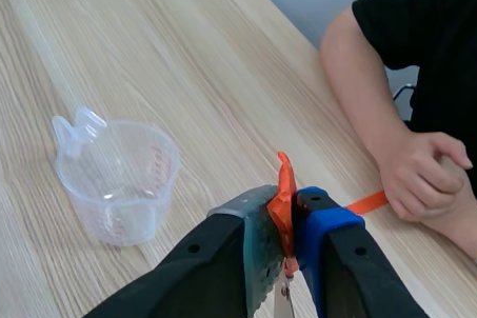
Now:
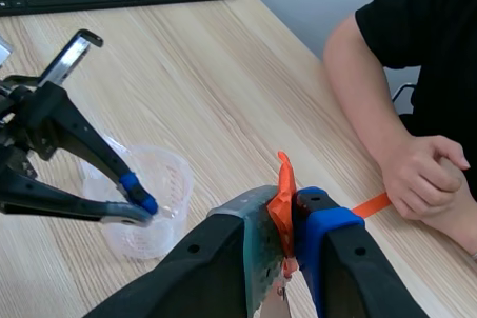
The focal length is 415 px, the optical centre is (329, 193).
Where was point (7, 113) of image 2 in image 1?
out of view
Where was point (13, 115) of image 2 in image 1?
out of view
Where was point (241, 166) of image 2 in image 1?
[233, 155]
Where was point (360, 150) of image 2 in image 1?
[359, 145]
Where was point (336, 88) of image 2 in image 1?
[336, 81]
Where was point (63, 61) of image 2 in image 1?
moved
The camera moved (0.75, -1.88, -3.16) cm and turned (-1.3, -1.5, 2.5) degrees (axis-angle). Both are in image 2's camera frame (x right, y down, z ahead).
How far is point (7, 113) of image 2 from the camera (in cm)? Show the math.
Same point in image 1: out of view, so can't triangulate
Depth ≈ 22.0 cm
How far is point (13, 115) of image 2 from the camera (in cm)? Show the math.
Same point in image 1: out of view, so can't triangulate
Depth ≈ 22.7 cm
